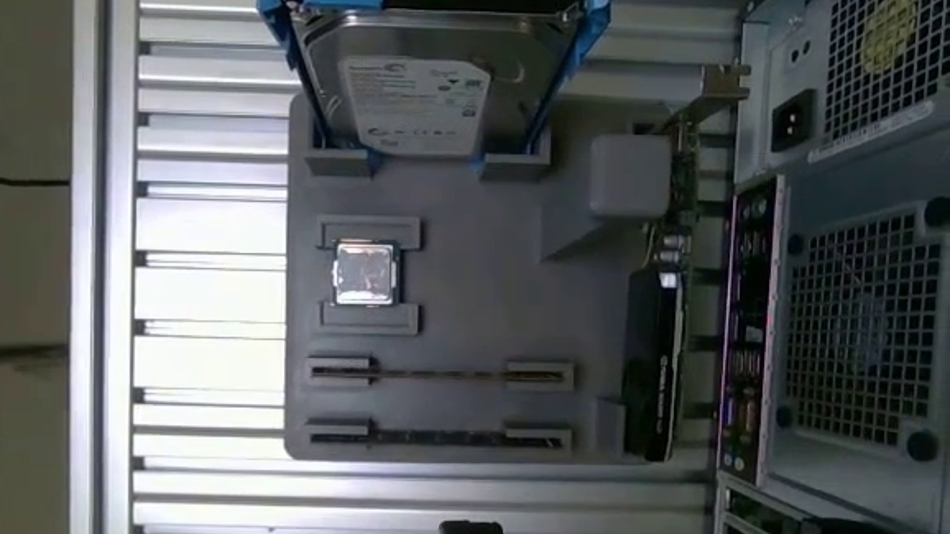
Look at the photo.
Operator: How far does the camera sit from the square silver processor chip at (364, 267)?
A) 6 in
B) 14 in
C) 9 in
Robot: B) 14 in
Operator: Please check if the square silver processor chip at (364, 267)'s width goes beyond 0.6 in.
A) No
B) Yes
Robot: B) Yes
